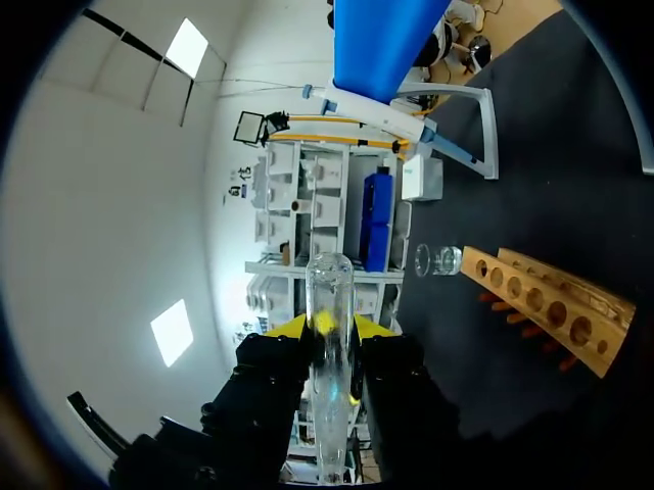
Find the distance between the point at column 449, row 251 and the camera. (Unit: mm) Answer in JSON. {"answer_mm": 379}
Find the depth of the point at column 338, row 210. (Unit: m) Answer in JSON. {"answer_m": 1.768}
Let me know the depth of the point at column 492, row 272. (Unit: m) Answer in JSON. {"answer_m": 0.183}
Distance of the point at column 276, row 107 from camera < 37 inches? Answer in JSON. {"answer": false}
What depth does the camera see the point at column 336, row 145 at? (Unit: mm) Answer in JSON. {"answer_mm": 2082}
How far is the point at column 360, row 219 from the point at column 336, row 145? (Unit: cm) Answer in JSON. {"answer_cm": 84.7}
